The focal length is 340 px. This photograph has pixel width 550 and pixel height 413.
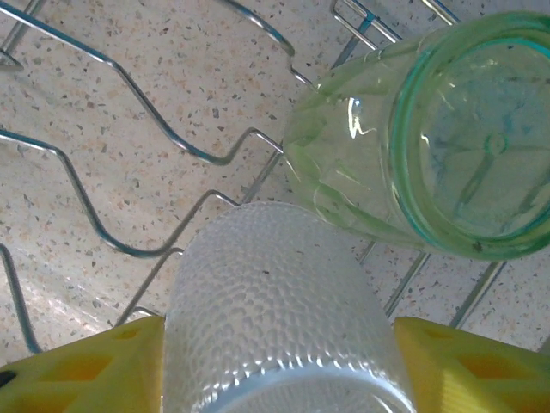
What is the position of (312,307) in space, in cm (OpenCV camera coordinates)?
(0.8, 2.2, 7.5)

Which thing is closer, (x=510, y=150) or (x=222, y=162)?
(x=510, y=150)

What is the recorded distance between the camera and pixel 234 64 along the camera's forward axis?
164mm

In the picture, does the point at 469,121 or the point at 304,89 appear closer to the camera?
the point at 469,121

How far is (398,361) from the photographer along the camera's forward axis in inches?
3.05

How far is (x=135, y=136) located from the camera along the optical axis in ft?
0.53

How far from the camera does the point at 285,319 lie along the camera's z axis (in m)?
0.07

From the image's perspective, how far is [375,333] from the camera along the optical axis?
77 mm

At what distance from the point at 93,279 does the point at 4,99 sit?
0.304 ft

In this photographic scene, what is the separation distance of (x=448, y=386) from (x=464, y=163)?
46 mm

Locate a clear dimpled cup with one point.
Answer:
(275, 301)

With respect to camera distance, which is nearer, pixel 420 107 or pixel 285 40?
pixel 420 107

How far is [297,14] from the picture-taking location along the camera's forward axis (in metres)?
0.17

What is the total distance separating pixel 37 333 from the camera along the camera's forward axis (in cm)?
16.7

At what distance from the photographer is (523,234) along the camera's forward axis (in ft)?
0.26

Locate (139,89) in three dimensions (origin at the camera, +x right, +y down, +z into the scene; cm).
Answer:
(-6.5, -5.8, 16.0)

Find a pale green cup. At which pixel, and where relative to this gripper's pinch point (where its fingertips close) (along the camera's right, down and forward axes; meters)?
[412, 129], offset (0.028, -0.052, -0.021)

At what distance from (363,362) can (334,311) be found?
0.01 m
